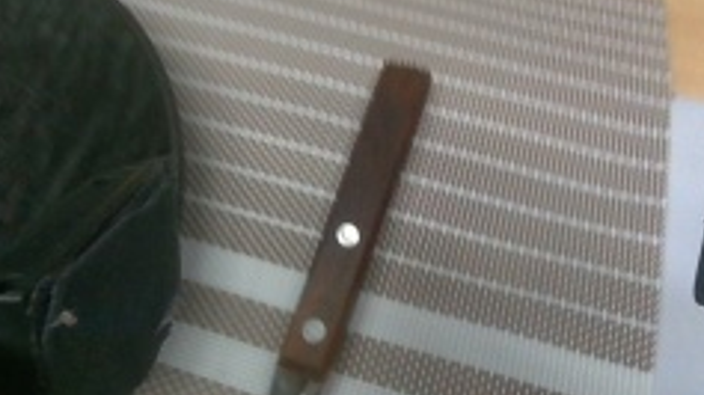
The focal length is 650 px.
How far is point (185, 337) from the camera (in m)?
0.17
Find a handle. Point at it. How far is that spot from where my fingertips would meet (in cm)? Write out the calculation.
Where the fingertips would meet: at (424, 197), depth: about 11.2 cm
Handle: at (393, 111), depth: about 19.5 cm
Forward = object depth - fingertip depth = 19.5 - 11.2 = 8.3 cm
Right of the fingertips: about -0.3 cm
Down from the fingertips: about -2.1 cm
Total distance = sqrt(forward^2 + right^2 + down^2) = sqrt(8.3^2 + (-0.3)^2 + (-2.1)^2) = 8.6 cm
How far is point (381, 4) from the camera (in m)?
0.23
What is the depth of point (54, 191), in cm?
17.2
